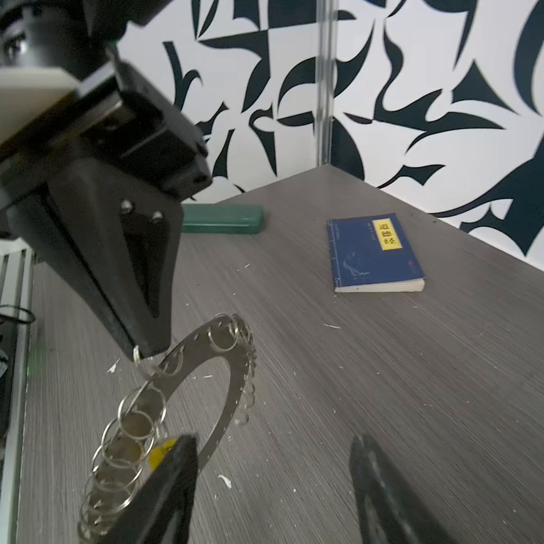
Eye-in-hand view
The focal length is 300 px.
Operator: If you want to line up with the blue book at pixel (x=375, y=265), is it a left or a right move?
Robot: Right
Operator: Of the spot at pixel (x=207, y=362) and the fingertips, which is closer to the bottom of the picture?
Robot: The fingertips
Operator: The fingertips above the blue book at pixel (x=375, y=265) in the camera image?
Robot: No
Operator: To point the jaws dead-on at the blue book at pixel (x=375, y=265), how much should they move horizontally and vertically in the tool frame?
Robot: 160 mm to the right, then 115 mm down
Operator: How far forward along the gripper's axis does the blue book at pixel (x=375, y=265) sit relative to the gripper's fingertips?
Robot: Approximately 370 mm
